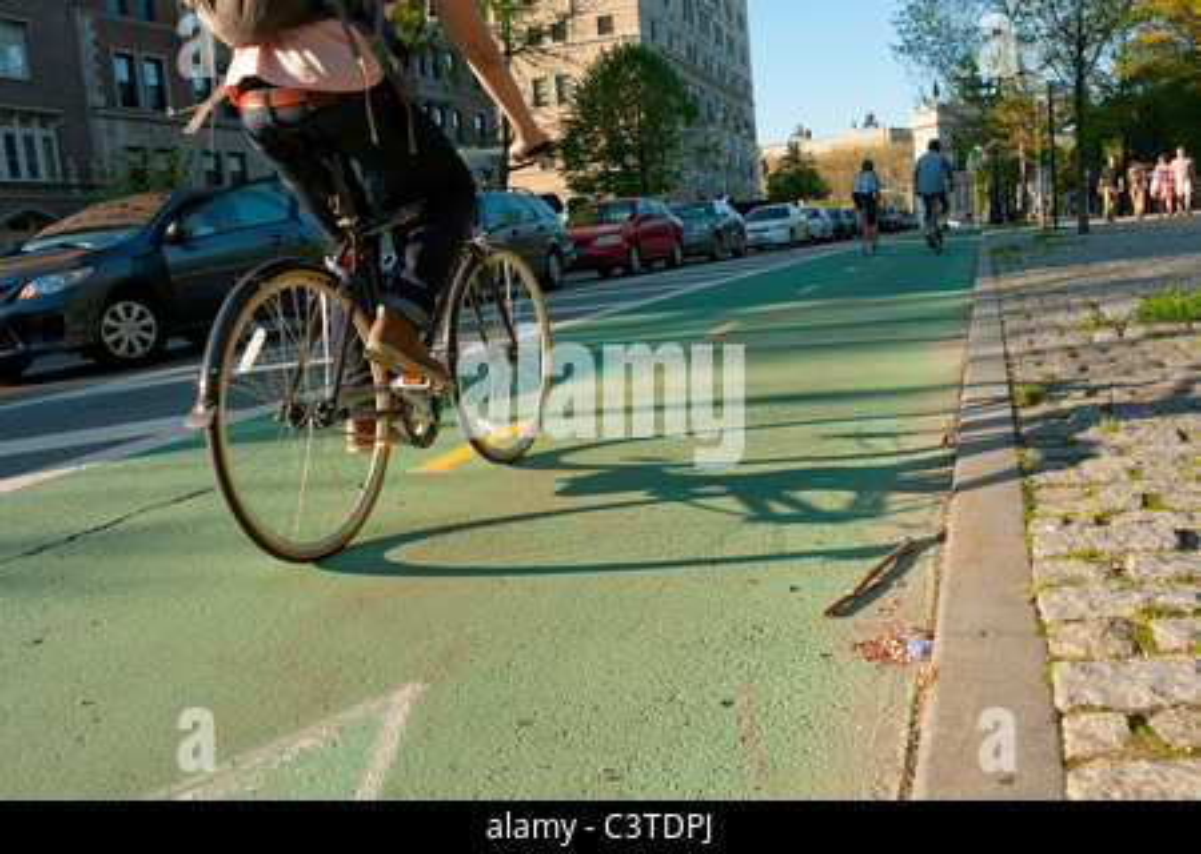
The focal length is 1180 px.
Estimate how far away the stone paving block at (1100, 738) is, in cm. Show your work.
Edge pixels: (1062, 735), (1131, 735)
True span ≈ 13.0 cm
Span in the image = 1131 - 1062 = 69 px
Depth = focal length · true span / span in the image = 1180 · 13.0 / 69 = 222.3 cm
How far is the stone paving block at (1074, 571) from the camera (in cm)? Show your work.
Edge pixels: (1032, 577), (1115, 570)
True span ≈ 22.0 cm
Span in the image = √((1115 - 1032)² + (577 - 570)²) = 83 px
Depth = focal length · true span / span in the image = 1180 · 22.0 / 83 = 312.8 cm
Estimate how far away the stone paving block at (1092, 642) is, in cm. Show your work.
Edge pixels: (1047, 645), (1135, 635)
True span ≈ 20.0 cm
Span in the image = √((1135 - 1047)² + (645 - 635)²) = 89 px
Depth = focal length · true span / span in the image = 1180 · 20.0 / 89 = 265.2 cm
